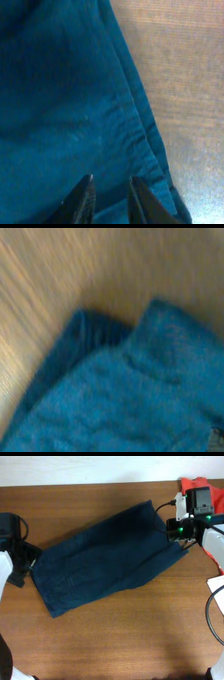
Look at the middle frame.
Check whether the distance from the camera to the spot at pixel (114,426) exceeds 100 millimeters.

yes

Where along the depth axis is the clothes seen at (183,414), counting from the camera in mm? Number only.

225

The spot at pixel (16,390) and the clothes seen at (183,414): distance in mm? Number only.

130

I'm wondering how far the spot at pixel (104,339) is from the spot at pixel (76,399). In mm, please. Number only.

48

